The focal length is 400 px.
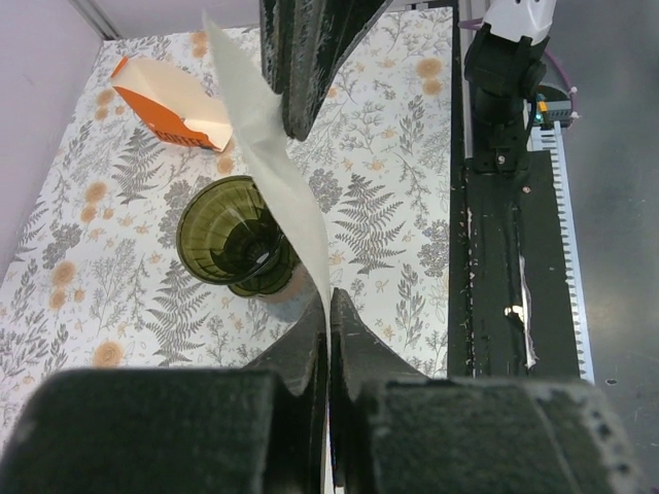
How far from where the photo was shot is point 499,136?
554 mm

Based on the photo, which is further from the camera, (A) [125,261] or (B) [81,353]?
(A) [125,261]

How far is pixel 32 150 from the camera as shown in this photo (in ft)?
2.328

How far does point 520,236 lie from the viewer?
510 millimetres

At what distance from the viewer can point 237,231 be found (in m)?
0.414

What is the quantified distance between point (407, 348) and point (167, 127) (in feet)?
1.623

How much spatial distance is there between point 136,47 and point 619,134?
86.9cm

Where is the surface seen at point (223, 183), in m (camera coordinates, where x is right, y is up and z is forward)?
(-0.105, 0.061, 0.379)

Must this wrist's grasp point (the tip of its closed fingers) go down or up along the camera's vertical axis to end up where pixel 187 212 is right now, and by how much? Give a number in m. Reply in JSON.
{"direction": "up", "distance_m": 0.053}

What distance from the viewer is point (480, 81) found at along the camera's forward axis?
0.489 m

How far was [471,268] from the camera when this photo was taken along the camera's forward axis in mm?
510

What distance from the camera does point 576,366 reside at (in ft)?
1.459

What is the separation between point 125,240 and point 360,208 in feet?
1.239

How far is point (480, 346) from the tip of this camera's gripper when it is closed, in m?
0.381

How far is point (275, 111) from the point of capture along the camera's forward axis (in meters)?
0.114

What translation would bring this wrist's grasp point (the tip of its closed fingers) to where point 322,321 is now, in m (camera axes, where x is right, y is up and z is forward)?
(-0.002, -0.001, -0.037)

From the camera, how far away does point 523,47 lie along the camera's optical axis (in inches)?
17.15

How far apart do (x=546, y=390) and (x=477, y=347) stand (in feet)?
1.568

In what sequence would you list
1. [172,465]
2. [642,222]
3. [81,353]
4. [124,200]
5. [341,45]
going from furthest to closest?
1. [124,200]
2. [81,353]
3. [642,222]
4. [341,45]
5. [172,465]

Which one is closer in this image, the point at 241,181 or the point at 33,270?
the point at 241,181

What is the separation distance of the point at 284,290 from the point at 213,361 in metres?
0.183

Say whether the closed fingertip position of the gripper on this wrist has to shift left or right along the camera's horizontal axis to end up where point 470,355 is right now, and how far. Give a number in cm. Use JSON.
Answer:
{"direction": "right", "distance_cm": 16.3}

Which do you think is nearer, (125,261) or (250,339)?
(250,339)

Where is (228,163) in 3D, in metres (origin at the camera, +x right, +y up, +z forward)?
(-0.174, 0.138, 0.652)

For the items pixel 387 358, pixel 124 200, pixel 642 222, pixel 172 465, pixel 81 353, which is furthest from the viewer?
pixel 124 200

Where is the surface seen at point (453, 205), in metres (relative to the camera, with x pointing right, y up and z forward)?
(0.164, 0.060, 0.561)

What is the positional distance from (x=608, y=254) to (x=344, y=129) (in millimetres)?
399
